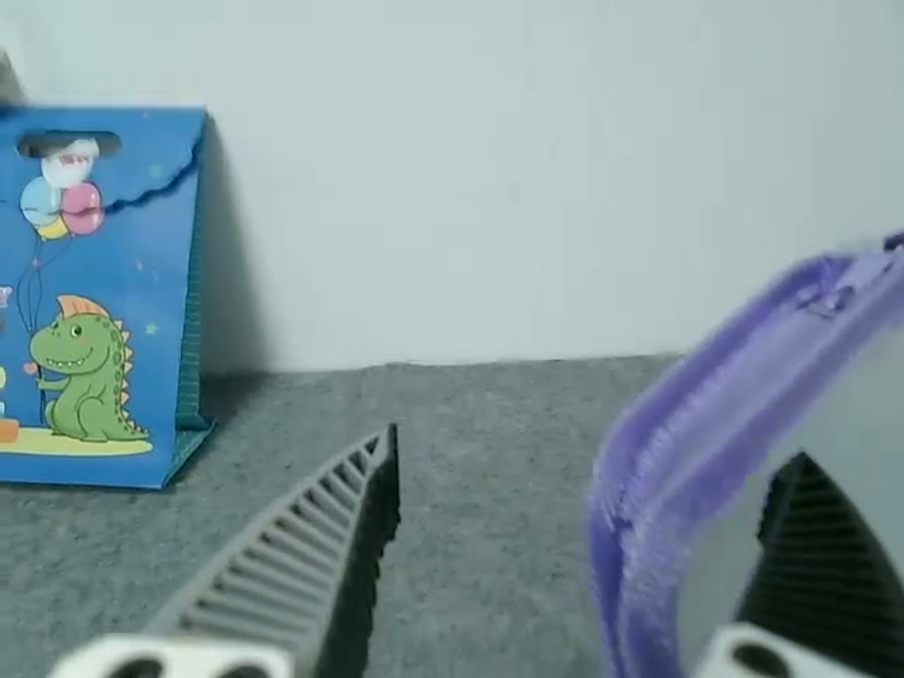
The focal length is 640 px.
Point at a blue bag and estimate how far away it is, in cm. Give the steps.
Pixel: (98, 297)
Endpoints: (107, 109), (107, 485)
Size in the image = 485 - 109 = 376 px
True size ≈ 24.7 cm
Depth = focal length × true size / size in the image = 640 × 24.7 / 376 = 42.0 cm
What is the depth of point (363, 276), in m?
0.492
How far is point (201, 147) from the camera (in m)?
0.428
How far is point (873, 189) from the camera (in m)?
0.453
